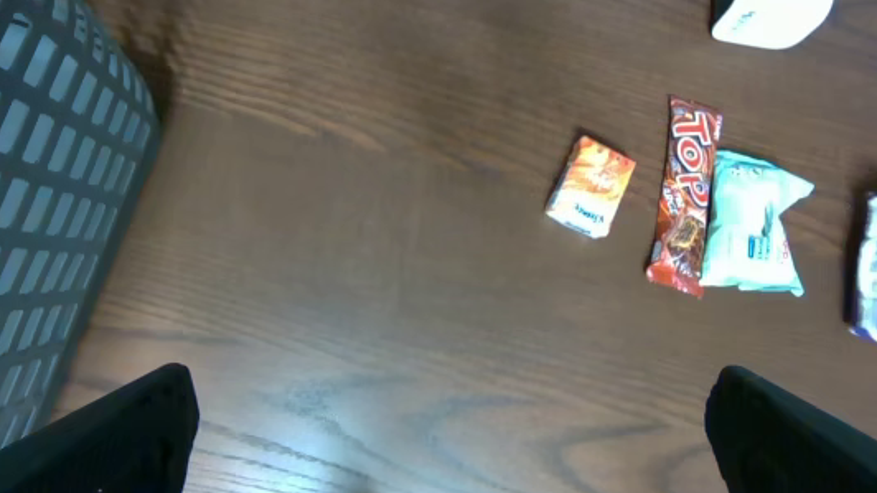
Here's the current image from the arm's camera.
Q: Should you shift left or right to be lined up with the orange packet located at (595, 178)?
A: It's right for the orange packet located at (595, 178).
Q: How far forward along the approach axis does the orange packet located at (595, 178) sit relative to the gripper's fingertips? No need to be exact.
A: Still 35 cm.
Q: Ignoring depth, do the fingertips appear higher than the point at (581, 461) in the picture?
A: Yes.
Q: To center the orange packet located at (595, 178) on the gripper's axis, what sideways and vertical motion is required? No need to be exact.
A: It's 12 cm to the right and 11 cm down in the gripper's frame.
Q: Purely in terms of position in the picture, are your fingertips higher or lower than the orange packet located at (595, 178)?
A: The fingertips are lower in the picture.
